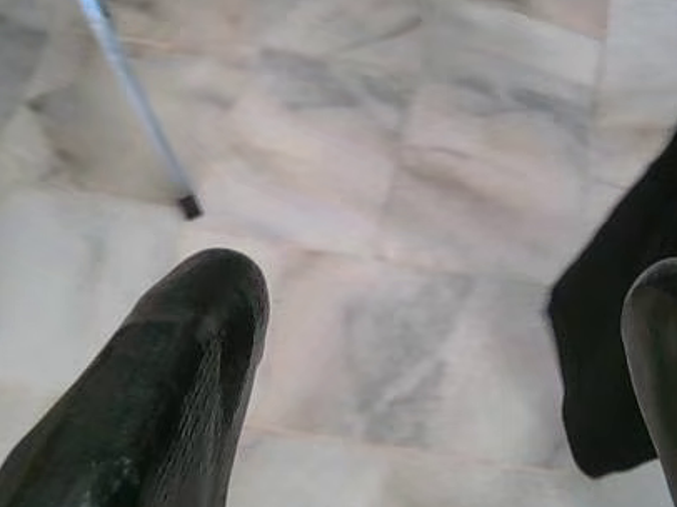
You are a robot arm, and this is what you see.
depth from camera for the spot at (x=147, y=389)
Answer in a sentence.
I'd estimate 2.5 in.
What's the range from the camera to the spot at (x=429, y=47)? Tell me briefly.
Looks like 40.9 in.
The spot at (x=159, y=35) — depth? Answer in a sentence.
That's 42.2 in.
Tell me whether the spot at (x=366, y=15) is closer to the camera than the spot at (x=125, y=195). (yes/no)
No
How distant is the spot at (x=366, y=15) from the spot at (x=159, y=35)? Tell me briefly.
Approximately 12.8 in.
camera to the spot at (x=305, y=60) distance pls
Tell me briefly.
40.6 in, roughly.
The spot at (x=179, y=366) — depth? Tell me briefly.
Looks like 2.7 in.
